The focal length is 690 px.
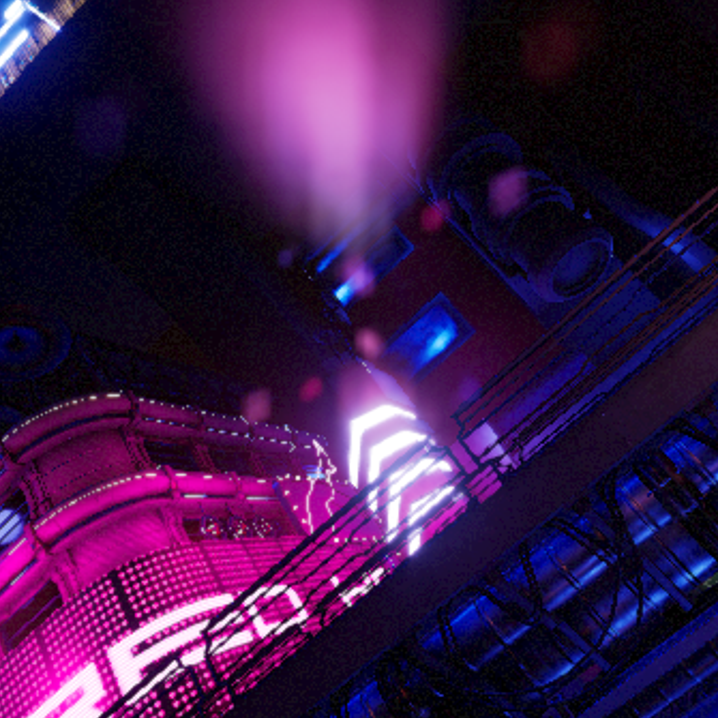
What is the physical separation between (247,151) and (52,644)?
52.2 metres

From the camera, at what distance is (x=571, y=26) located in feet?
221

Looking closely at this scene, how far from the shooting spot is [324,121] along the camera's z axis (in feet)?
231

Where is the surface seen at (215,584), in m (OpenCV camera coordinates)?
(-5.71, 8.84, 27.95)

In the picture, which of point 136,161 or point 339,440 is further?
point 136,161

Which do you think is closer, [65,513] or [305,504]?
[65,513]

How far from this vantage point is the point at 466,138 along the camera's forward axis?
4922cm

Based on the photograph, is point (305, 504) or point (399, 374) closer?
point (305, 504)

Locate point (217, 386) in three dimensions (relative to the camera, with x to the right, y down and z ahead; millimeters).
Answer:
(-11657, 2127, 56828)

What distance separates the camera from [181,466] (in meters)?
35.8

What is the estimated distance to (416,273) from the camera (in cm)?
6272

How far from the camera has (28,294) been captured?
66.7 metres

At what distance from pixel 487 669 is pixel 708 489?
4387 millimetres

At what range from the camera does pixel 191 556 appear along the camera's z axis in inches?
1105

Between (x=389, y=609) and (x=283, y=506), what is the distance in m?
28.5

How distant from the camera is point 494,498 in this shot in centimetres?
935

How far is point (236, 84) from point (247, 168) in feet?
33.1

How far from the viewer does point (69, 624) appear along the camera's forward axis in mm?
25940

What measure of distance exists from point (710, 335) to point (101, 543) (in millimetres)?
27013

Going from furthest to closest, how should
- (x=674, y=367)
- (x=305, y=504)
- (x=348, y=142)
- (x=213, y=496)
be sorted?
(x=348, y=142) > (x=305, y=504) > (x=213, y=496) > (x=674, y=367)

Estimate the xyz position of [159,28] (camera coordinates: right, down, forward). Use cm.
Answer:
(-1660, -2757, 5547)

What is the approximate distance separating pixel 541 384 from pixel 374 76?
30032 millimetres

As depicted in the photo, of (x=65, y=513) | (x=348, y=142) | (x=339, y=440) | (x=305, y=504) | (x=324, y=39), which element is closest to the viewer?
(x=65, y=513)
